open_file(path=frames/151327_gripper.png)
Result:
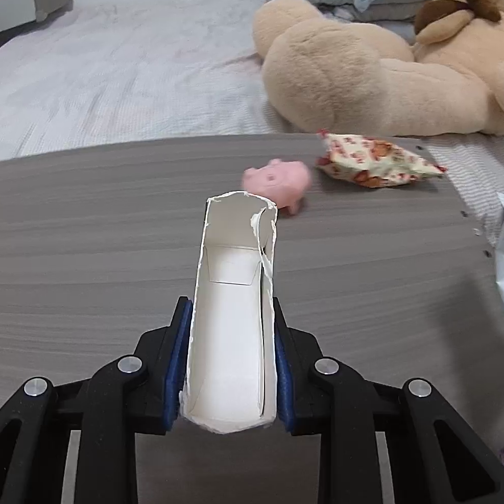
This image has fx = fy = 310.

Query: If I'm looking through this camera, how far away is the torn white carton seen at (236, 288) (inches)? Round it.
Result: approx. 4 inches
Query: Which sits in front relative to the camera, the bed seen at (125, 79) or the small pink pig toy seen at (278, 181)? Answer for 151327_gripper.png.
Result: the small pink pig toy
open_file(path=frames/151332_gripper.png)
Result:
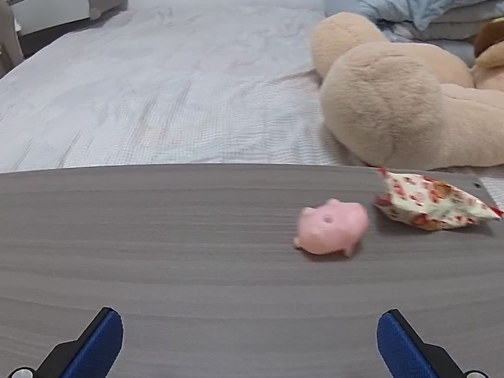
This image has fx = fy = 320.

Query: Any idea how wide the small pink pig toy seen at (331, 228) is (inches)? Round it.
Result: approx. 2 inches
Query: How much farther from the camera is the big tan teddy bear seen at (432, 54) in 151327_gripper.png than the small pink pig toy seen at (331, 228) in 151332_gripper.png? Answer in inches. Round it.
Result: 14 inches
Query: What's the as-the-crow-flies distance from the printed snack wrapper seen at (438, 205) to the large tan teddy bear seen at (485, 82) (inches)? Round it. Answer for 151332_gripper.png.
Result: approx. 25 inches
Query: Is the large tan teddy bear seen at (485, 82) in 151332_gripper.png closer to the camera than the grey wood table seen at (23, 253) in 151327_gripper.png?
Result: no
